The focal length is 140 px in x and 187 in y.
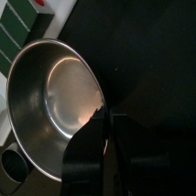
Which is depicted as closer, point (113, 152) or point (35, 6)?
point (35, 6)

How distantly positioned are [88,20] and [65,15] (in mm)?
30

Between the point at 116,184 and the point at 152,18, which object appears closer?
the point at 152,18

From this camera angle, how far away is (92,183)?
71mm

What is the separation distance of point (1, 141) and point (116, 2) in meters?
0.278

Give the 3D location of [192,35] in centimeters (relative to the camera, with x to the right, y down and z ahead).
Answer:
(10.9, -5.4, 16.1)

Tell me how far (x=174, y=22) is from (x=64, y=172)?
0.548ft

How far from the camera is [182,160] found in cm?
20.0

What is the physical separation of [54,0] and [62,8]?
0.013m

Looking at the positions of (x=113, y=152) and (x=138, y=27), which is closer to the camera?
(x=138, y=27)

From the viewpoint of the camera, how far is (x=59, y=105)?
0.179 meters

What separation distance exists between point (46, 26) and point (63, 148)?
12.1 cm

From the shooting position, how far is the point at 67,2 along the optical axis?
0.180 meters

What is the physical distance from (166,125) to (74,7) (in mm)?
171

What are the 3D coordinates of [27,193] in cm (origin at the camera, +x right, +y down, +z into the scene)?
(-14.9, 15.3, 30.8)

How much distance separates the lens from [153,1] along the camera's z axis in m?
0.162

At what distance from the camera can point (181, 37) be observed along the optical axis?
0.164m

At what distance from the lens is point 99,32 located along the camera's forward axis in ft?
0.606

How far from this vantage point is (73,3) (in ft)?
0.590

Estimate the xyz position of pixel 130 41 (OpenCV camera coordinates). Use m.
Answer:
(0.041, -0.053, 0.179)

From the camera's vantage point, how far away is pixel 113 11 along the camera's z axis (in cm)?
17.5
